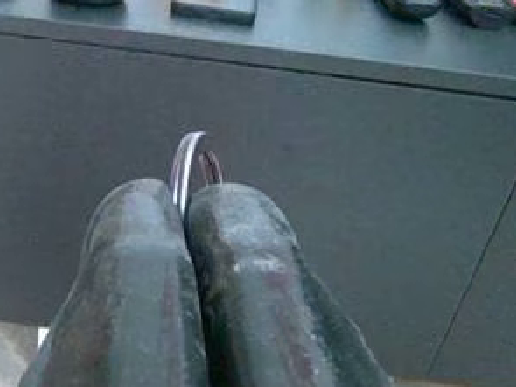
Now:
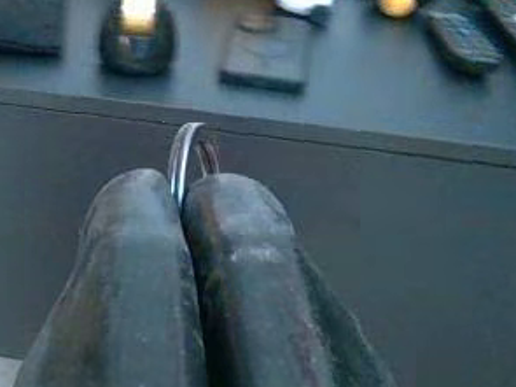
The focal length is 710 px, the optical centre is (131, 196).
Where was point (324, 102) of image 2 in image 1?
[273, 34]
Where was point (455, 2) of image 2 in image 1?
out of view
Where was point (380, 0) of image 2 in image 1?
out of view
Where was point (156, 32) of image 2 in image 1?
out of view
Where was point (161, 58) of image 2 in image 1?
out of view
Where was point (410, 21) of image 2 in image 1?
out of view
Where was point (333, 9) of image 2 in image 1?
out of view
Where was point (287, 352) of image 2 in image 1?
on the gripper
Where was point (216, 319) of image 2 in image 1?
on the gripper
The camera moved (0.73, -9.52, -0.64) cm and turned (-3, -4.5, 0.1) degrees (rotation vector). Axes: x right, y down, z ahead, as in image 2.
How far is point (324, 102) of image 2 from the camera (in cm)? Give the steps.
In image 1: (273, 34)
Lens distortion: small
Corrected for the turn = (273, 34) rotated by (3, 4.5, -0.1) degrees = (334, -9)
Disparity in y = -9 - 102 = -111 px
Pixels from centre = -9 - 196 = -205 px
Depth = (focal length · move down - pixels from centre · move ahead) / disparity = (710 · (-9.52) - (-205) · (-0.64)) / (-111) = (-6759.2 - 131.2) / (-111) = -6890.4 / (-111) = 62.1 cm
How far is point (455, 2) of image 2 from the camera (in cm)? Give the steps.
In image 1: out of view, so can't triangulate
Depth ≈ 81.4 cm
